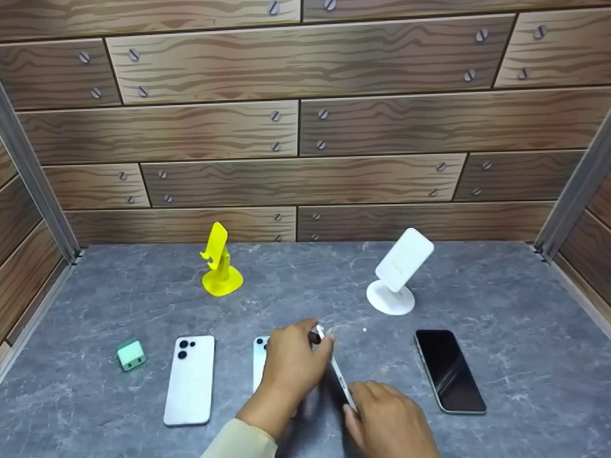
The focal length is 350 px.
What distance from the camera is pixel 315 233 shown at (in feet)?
2.89

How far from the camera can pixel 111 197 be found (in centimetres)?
76.8

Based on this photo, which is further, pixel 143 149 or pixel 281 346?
pixel 143 149

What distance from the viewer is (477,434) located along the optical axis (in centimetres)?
56.7

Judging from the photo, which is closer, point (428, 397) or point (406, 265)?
point (428, 397)

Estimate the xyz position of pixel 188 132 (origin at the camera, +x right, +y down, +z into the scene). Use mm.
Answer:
(-242, -201, 686)

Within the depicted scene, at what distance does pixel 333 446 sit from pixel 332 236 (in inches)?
18.40

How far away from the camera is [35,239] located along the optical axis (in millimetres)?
725

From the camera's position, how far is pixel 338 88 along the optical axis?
2.171 feet

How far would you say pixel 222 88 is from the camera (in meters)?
0.64

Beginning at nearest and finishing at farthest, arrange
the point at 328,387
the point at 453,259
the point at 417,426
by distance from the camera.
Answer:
the point at 417,426 → the point at 328,387 → the point at 453,259

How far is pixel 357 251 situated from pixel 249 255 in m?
0.26

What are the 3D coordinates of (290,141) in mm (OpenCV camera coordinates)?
(-31, -184, 722)

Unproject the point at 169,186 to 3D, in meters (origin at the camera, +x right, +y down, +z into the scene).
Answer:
(-0.315, -0.099, 0.767)

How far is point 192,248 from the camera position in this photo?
858mm

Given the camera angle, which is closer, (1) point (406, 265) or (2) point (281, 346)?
(2) point (281, 346)

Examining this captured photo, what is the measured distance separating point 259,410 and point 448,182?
625 millimetres

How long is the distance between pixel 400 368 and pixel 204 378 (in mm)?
341

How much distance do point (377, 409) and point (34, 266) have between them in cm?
78.0

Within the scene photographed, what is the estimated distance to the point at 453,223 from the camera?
900 mm

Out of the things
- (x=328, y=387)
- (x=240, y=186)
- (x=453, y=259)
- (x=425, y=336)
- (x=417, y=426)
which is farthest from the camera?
(x=453, y=259)

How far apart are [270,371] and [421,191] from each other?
54.3cm

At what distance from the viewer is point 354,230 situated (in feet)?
2.87
